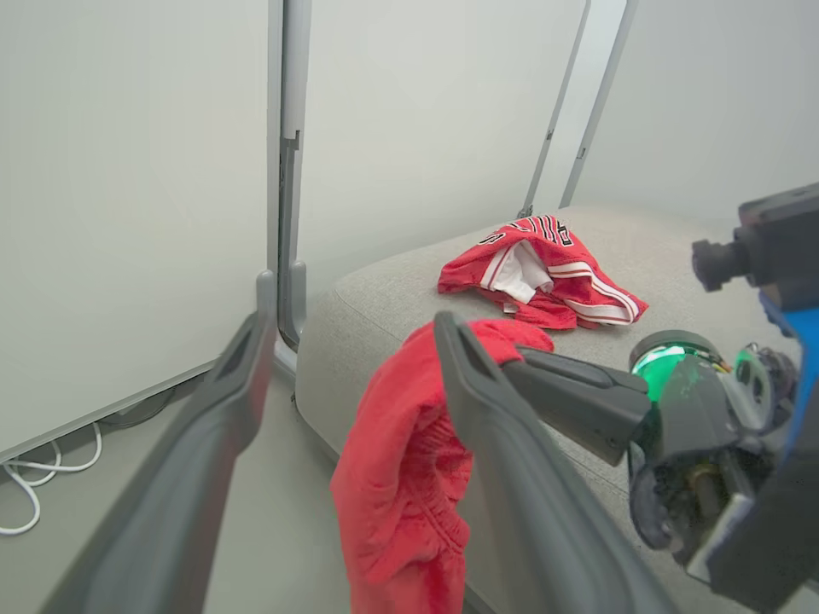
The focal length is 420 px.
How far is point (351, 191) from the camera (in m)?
0.874
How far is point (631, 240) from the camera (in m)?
0.790
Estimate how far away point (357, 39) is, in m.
0.720
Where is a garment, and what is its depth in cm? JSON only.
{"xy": [528, 265], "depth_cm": 49.7}
